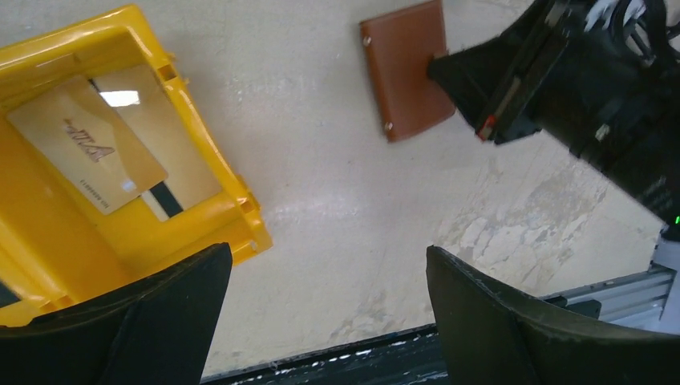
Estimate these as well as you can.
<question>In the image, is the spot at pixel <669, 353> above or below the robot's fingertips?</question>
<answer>below</answer>
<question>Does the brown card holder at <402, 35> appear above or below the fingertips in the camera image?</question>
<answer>above</answer>
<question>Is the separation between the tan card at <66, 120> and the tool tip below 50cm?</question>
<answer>yes</answer>
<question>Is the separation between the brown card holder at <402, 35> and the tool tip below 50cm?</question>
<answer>yes</answer>
